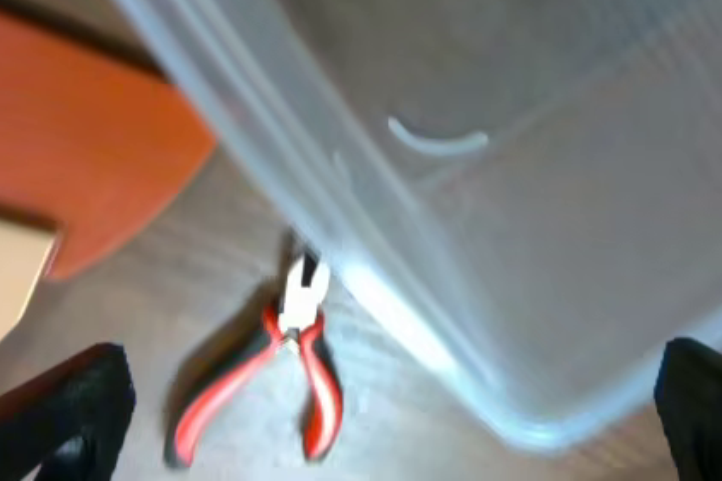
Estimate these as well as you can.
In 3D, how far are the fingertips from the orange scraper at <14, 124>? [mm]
127 mm
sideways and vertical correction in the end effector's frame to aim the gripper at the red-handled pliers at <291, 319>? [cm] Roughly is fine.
left by 4 cm; down by 7 cm
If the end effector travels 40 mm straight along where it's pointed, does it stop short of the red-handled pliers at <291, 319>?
yes
